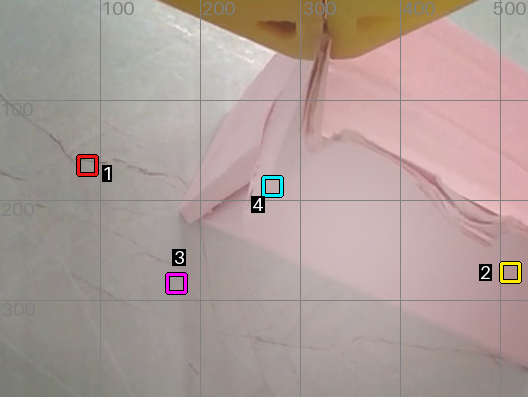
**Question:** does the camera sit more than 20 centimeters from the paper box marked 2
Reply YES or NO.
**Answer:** NO

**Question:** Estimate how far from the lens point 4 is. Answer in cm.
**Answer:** 9.8

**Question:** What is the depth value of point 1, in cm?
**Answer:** 19.8

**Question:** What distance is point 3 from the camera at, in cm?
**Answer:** 19.8

